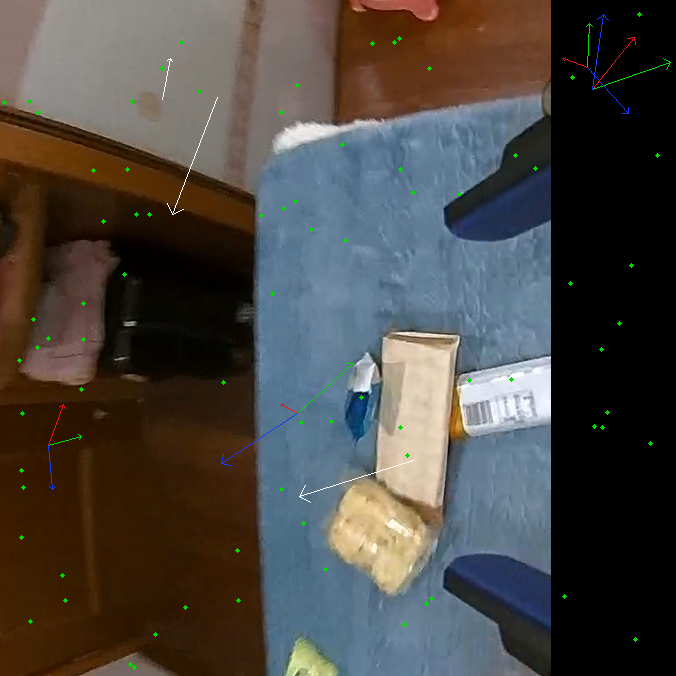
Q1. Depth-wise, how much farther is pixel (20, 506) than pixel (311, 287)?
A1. ~31.5 inches.

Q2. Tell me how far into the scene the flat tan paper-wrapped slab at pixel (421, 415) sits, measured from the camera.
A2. ~12.8 inches.

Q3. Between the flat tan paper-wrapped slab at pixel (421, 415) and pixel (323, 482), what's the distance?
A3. ~4.5 inches.

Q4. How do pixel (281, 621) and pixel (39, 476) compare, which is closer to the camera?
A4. Pixel (281, 621).

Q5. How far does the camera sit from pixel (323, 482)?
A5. ~15.7 inches.

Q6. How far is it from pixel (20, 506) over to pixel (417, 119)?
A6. ~51.8 inches.

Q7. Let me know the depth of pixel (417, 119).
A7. ~14.6 inches.

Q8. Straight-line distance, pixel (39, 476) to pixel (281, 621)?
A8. ~42.7 inches.

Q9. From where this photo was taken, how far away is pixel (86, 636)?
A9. ~52.6 inches.

